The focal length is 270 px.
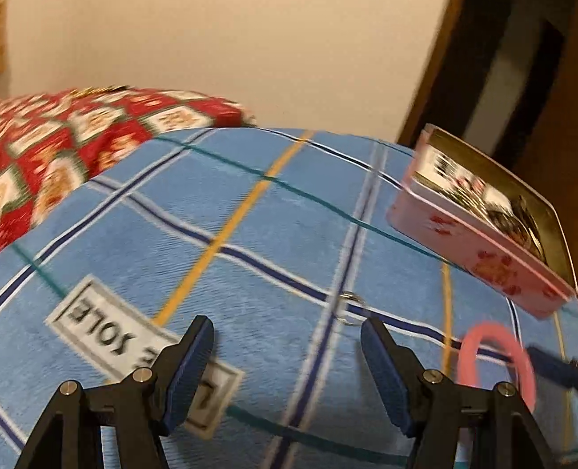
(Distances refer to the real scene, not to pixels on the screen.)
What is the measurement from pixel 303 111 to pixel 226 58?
45.0cm

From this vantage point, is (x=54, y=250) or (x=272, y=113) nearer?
(x=54, y=250)

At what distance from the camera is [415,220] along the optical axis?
19.4 cm

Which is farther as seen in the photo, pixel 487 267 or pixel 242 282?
pixel 487 267

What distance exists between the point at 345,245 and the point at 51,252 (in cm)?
18.6

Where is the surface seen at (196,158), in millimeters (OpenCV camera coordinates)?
(-73, -61, 204)

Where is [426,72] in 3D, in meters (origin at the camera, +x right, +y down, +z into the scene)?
(0.589, -0.706, 0.919)

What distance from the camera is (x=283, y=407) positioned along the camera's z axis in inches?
4.03

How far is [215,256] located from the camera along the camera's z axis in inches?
6.01

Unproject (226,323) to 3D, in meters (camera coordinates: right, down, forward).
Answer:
(-0.031, 0.043, 0.127)

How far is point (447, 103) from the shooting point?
2200 mm

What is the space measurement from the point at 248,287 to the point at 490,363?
16.7 centimetres

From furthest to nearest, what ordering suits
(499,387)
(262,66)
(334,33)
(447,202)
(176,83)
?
1. (176,83)
2. (262,66)
3. (334,33)
4. (447,202)
5. (499,387)

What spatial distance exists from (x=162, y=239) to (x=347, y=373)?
12.6 centimetres

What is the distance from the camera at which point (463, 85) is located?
2.02 meters

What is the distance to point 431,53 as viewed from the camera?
856 millimetres

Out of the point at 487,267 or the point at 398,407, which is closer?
the point at 398,407

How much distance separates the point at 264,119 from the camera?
1255 mm

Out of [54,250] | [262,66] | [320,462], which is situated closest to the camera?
[320,462]

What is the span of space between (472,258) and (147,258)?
0.739 feet

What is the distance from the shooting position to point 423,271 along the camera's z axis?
18.1 cm

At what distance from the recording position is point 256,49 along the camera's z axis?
101.5 cm

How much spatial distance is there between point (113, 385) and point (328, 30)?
1258mm
